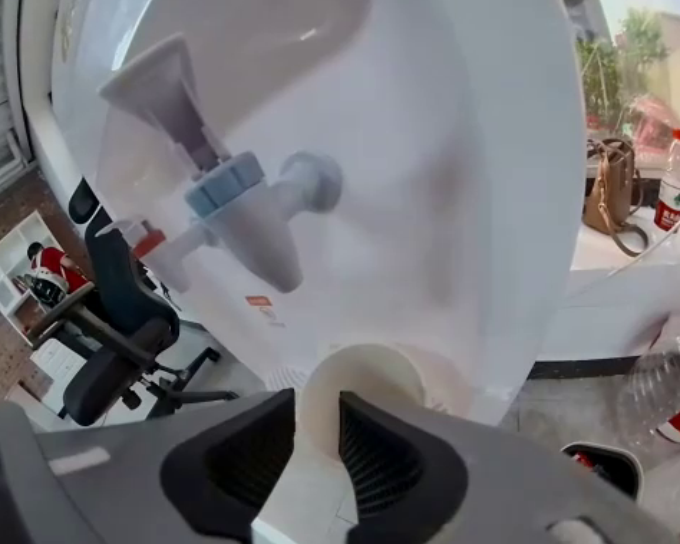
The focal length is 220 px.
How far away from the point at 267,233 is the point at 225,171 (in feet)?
0.070

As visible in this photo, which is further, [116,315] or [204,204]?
[116,315]

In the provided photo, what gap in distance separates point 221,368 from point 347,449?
117.8 cm

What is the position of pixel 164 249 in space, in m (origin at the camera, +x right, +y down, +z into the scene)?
(-0.113, -0.017, 0.115)

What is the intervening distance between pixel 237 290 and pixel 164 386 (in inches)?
40.00

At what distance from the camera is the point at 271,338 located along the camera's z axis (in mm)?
210

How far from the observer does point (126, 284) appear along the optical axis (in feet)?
1.919

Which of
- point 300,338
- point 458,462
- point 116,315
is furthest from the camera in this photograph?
point 116,315

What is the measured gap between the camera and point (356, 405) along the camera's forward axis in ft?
0.275

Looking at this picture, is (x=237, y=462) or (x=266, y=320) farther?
(x=266, y=320)

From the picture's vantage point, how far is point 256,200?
58mm

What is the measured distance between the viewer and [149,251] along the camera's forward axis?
0.358 ft

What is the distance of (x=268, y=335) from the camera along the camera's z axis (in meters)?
0.208

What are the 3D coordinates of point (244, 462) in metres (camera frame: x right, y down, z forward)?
(-0.030, 0.062, 0.051)

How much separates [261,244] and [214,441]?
0.192 feet

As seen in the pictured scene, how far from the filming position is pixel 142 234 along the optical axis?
10.7cm

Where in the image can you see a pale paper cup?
(367, 376)

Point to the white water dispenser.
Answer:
[432, 144]

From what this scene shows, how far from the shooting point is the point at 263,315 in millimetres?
186
